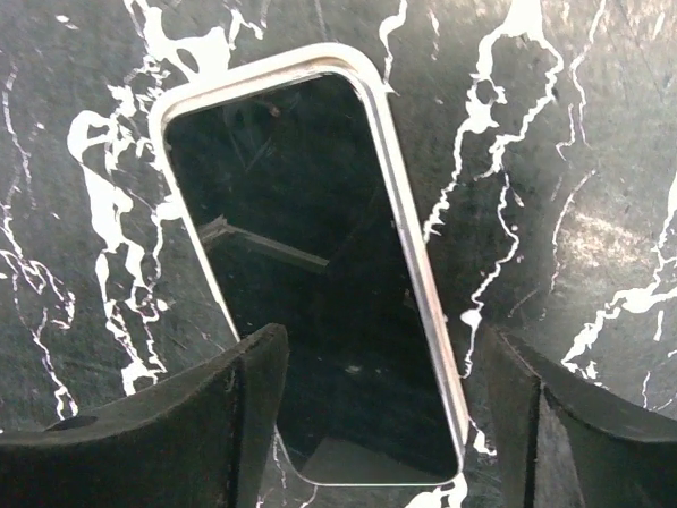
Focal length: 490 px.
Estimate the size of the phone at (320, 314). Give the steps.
True size ≈ 16.6 cm
Opposite edges: (254, 62), (365, 483)
Size in the image = √((365 − 254)² + (483 − 62)²) = 435 px
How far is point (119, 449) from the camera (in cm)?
5.9
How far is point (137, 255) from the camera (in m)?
0.188
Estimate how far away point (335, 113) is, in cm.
15.0
